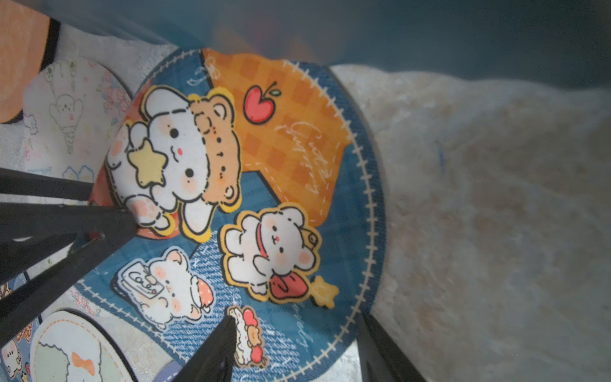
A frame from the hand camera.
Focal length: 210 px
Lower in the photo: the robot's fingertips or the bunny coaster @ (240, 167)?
In the photo, the robot's fingertips appear lower than the bunny coaster @ (240, 167).
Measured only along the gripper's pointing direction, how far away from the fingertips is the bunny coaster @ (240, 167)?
Around 4.4 cm forward.
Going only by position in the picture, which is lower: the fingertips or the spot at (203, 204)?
In the picture, the fingertips appear lower than the spot at (203, 204).
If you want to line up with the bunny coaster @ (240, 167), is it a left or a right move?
The bunny coaster @ (240, 167)? left.
